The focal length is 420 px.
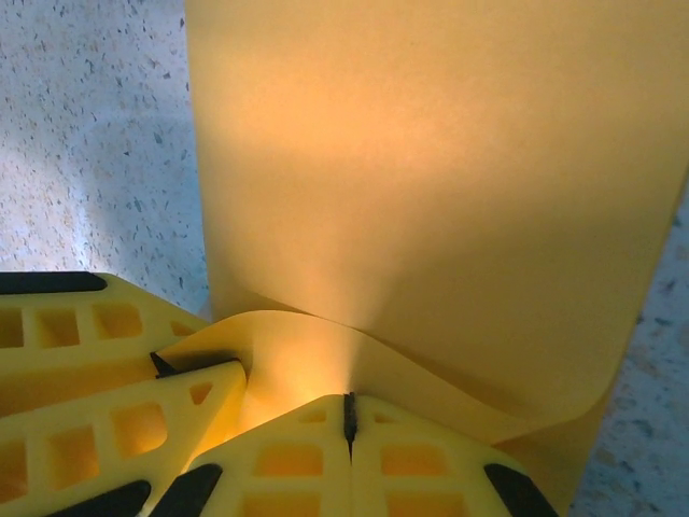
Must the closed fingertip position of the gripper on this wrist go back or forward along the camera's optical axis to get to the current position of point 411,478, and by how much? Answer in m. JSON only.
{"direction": "back", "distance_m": 0.034}

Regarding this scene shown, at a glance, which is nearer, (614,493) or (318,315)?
(614,493)

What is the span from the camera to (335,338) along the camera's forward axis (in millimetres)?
91

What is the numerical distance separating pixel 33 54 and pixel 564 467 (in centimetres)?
20.7

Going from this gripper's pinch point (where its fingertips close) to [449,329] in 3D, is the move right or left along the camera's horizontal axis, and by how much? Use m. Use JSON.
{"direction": "right", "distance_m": 0.017}

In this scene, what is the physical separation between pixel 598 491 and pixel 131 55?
0.146 metres

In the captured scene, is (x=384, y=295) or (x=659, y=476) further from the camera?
(x=384, y=295)

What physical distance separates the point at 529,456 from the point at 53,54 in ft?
0.610

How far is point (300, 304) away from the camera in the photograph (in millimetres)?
96

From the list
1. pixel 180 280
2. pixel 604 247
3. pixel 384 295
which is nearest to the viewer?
pixel 604 247

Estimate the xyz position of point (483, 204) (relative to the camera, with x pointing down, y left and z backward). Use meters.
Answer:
(-0.009, -0.021, -0.066)

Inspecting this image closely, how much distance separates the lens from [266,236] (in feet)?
0.318

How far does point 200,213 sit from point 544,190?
0.086 m

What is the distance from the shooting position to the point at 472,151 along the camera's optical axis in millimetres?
65

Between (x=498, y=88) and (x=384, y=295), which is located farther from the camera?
(x=384, y=295)

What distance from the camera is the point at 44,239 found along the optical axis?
0.648ft

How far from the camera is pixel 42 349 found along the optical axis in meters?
0.087

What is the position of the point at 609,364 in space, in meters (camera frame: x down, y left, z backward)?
(0.015, -0.038, -0.060)

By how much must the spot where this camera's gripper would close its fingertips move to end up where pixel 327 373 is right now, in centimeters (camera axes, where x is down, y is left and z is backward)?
(-1.0, 0.6, -0.2)

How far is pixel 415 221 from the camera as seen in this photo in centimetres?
7.3

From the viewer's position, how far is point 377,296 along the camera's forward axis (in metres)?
0.082

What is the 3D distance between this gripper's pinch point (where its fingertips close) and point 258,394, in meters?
0.031

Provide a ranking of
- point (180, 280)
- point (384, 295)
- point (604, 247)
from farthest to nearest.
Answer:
1. point (180, 280)
2. point (384, 295)
3. point (604, 247)

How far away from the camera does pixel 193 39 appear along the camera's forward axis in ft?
0.322

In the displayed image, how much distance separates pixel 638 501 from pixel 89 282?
119mm

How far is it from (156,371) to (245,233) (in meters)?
0.039

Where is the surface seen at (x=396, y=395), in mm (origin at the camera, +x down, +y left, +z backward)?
(27, -10, -85)
